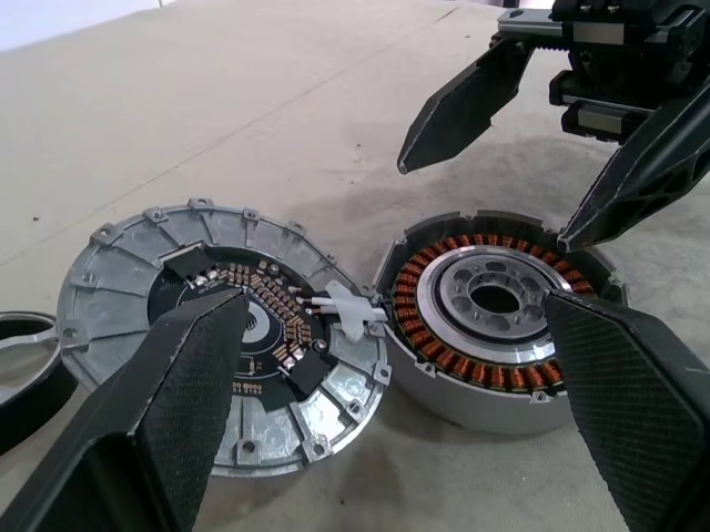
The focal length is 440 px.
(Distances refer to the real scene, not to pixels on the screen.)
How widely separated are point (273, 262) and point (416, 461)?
78 millimetres

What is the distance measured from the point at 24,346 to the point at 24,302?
0.036 meters

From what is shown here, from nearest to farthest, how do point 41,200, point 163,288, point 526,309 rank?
point 163,288 → point 526,309 → point 41,200

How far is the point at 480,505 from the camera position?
12.8cm

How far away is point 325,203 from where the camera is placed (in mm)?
242

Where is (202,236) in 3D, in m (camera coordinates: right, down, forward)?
(-0.048, -0.011, 0.139)

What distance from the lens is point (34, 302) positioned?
0.189 meters

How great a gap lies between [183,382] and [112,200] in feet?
0.700

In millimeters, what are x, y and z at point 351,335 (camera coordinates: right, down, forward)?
(-1, 19, 135)

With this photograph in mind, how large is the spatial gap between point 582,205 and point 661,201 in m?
0.027

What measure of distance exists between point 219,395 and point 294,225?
0.262 feet

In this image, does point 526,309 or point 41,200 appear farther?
point 41,200

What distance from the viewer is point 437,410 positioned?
14.8 centimetres

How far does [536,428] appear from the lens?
141 mm

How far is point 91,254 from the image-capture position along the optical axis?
4.65 inches

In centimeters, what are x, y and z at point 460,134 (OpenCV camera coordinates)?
(4.4, -5.6, 18.2)

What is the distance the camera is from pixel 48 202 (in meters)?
0.244

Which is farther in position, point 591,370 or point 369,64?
point 369,64

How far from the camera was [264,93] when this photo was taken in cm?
34.9

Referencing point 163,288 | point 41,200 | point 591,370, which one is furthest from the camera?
point 41,200

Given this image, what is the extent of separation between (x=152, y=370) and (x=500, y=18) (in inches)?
7.25

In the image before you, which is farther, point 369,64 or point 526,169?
point 369,64

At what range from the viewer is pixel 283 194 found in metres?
0.248
